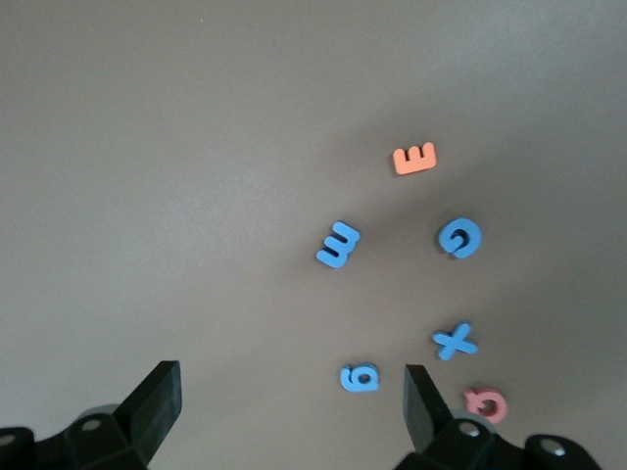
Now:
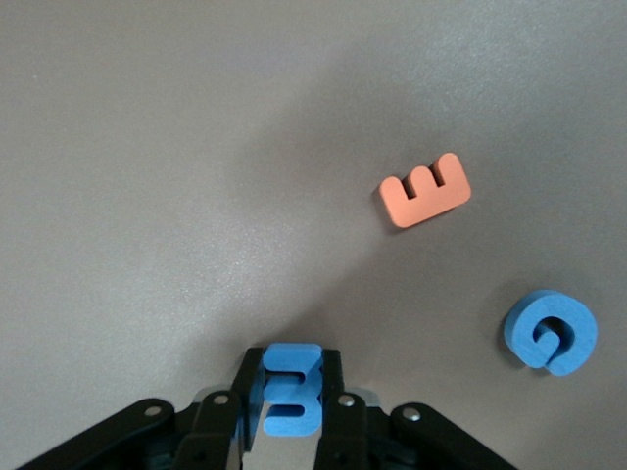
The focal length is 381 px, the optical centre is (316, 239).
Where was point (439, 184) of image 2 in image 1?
[422, 156]
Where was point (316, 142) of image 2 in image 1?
[367, 125]
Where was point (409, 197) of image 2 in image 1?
[407, 160]
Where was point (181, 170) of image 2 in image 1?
[297, 126]
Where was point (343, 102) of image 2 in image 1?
[384, 107]
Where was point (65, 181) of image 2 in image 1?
[237, 121]
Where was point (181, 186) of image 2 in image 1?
[296, 134]
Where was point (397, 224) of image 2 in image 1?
[398, 172]
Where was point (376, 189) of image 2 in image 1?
[391, 153]
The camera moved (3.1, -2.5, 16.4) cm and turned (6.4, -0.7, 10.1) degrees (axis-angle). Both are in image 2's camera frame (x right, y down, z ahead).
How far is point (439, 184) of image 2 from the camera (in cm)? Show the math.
In image 1: (422, 156)
Lens distortion: small
With the camera's turn undone = (422, 156) rotated by (-6.4, 0.7, -10.1) degrees = (413, 182)
Shift in x = 413 − 439 = -26 px
Pixels from centre = 413 − 316 = 97 px
Depth = (focal length × move right − pixels from centre × move ahead) / shift = (381 × 3.1 − 97 × 16.4) / (-26) = (1181.1 − 1590.8) / (-26) = -409.7 / (-26) = 15.8 cm
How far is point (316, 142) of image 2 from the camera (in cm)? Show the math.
In image 1: (367, 125)
Lens distortion: small
With the camera's turn undone = (367, 125) rotated by (-6.4, 0.7, -10.1) degrees = (354, 162)
Shift in x = 354 − 316 = 38 px
Pixels from centre = 354 − 316 = 38 px
Depth = (focal length × move right − pixels from centre × move ahead) / shift = (381 × 3.1 − 38 × 16.4) / 38 = (1181.1 − 623.2) / 38 = 557.9 / 38 = 14.7 cm
